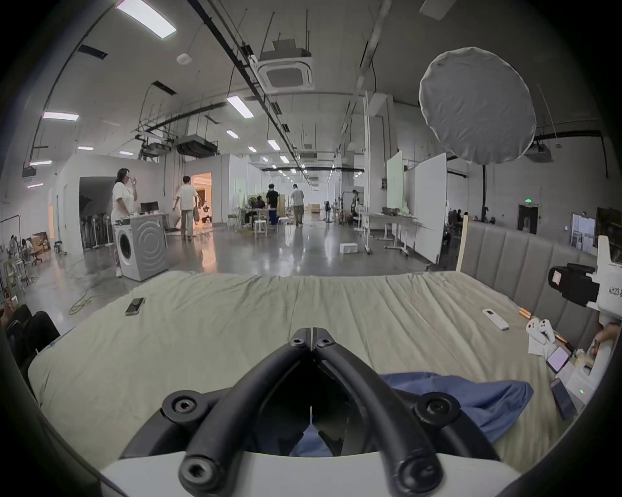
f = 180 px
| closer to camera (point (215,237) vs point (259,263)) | Point (259,263). |
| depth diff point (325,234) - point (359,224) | -1.23 meters. |
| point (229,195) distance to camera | 6.35 meters. |
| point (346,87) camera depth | 4.25 meters. |
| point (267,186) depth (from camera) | 7.31 meters. |
